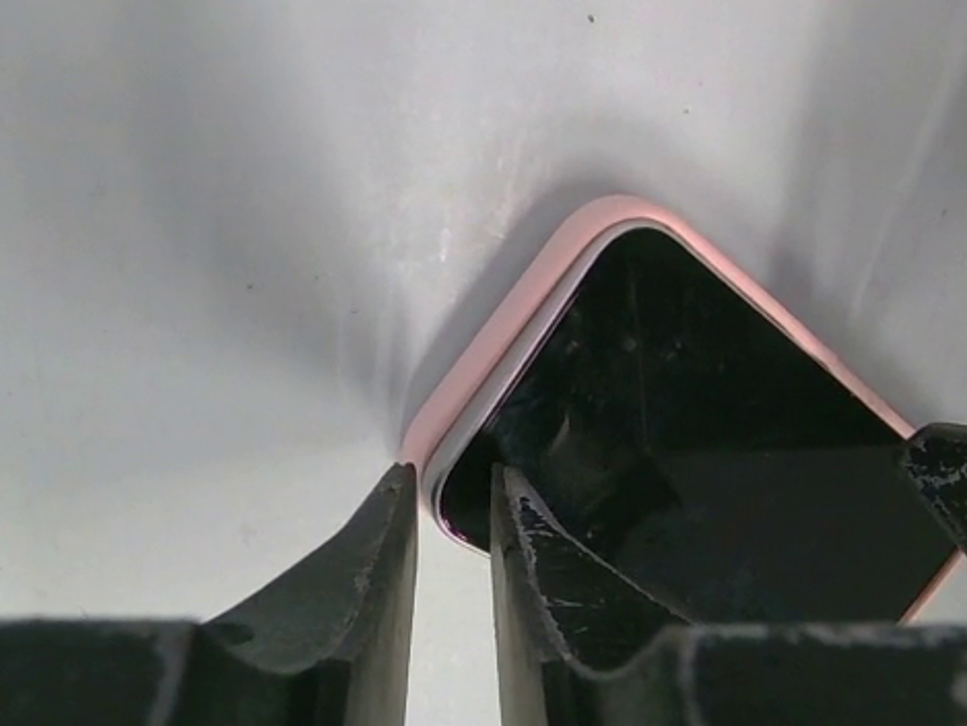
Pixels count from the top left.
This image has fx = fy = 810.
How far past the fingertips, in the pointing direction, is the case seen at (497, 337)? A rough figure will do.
Around 1 inch forward.
